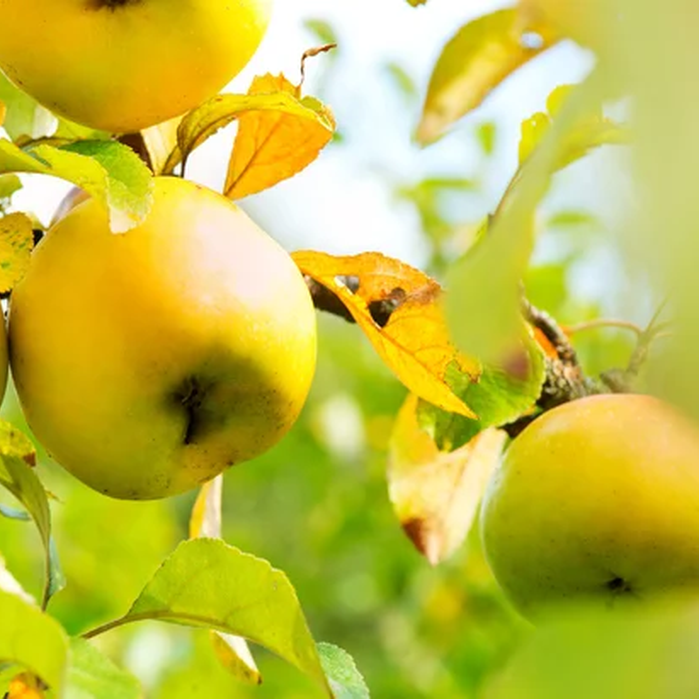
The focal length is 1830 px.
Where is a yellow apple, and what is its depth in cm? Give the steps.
Location: (162, 342)
Opposite edges: (36, 434), (284, 254)
Apparent size = √((284 - 36)² + (434 - 254)²) = 306 px
True size ≈ 7.9 cm
Distance from the camera = focal length × true size / apparent size = 1830 × 7.9 / 306 = 47.2 cm
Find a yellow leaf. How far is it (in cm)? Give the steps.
Location: (397, 320)
Opposite edges: (320, 252), (475, 417)
Apparent size = √((475 - 320)² + (417 - 252)²) = 226 px
True size ≈ 6.4 cm
Distance from the camera = focal length × true size / apparent size = 1830 × 6.4 / 226 = 51.8 cm
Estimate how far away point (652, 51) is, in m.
0.250
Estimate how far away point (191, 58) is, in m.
0.489
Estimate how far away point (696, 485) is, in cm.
52.4
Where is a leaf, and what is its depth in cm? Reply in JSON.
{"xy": [63, 164], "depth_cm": 44.3}
